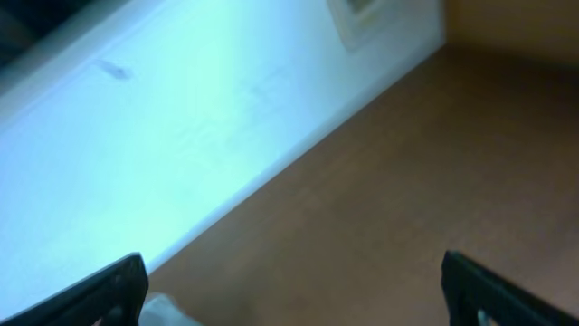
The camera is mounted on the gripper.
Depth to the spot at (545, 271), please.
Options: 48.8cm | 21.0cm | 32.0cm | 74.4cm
32.0cm

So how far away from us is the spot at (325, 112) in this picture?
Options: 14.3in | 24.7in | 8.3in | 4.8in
24.7in

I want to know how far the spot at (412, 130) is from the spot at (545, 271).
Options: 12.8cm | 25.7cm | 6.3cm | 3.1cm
25.7cm

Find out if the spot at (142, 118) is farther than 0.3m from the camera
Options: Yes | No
Yes

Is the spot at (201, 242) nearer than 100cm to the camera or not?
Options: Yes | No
Yes

